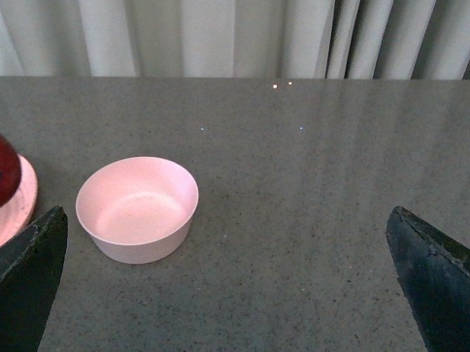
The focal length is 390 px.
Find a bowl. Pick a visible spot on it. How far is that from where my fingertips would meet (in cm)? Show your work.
Where the fingertips would meet: pixel (225, 217), depth ≈ 10.0 cm
Bowl: pixel (138, 203), depth ≈ 43.8 cm
Forward = object depth - fingertip depth = 43.8 - 10.0 = 33.8 cm
Right of the fingertips ≈ -7.3 cm
Down from the fingertips ≈ 6.0 cm
Straight-line distance = √(forward² + right² + down²) = √(33.8² + (-7.3)² + 6.0²) = 35.1 cm
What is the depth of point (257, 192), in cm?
45.6
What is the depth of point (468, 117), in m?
0.598
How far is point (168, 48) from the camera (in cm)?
71.1
